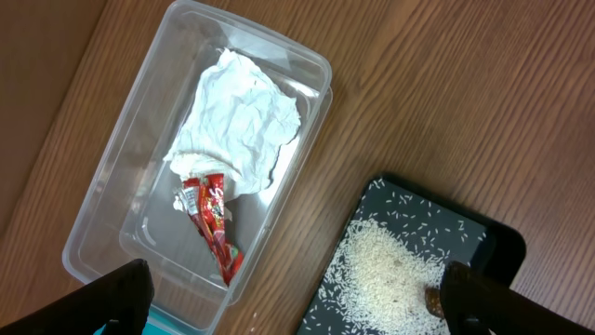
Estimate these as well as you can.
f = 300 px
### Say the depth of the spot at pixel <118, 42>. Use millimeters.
434 millimeters.

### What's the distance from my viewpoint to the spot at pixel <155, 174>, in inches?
16.5 inches.

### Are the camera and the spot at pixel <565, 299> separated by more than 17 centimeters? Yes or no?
Yes.

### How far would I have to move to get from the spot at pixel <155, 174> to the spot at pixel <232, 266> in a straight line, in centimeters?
16.7 centimeters.

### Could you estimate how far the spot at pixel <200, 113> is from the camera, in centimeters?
39.6 centimeters.

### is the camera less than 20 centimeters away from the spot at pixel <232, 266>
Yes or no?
No.

